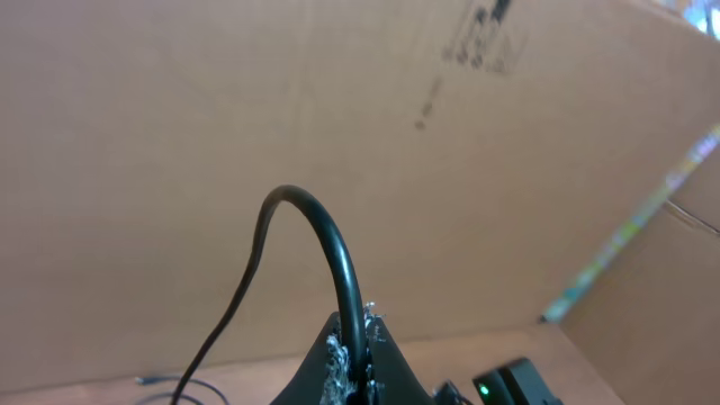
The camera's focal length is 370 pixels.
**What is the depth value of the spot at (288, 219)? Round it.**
53 centimeters

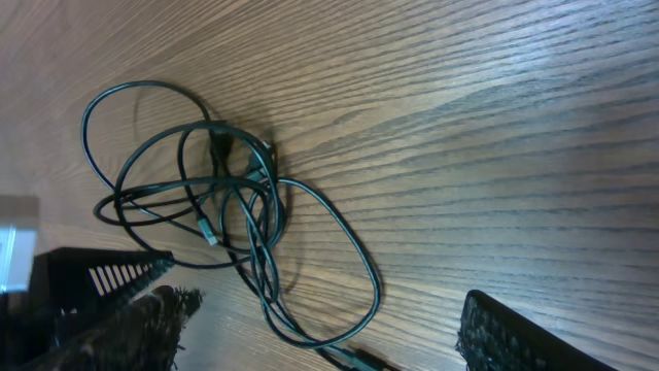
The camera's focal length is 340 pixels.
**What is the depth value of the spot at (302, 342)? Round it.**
30 centimeters

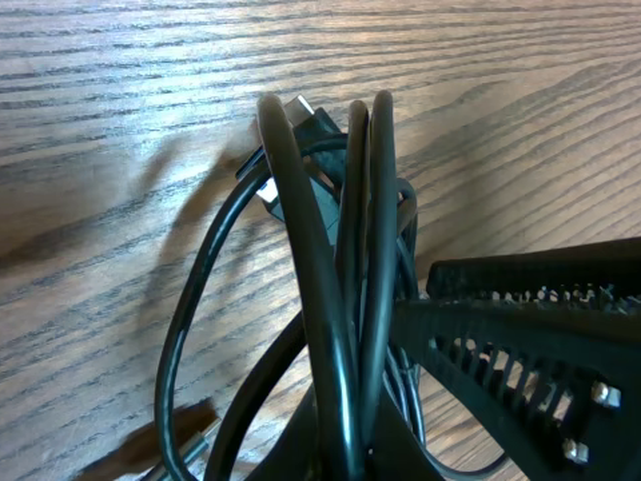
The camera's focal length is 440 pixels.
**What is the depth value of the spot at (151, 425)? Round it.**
14 centimeters

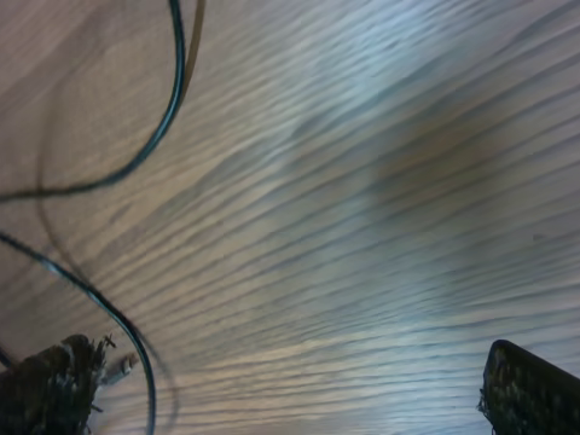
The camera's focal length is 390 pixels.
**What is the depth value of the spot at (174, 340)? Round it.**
27 centimeters

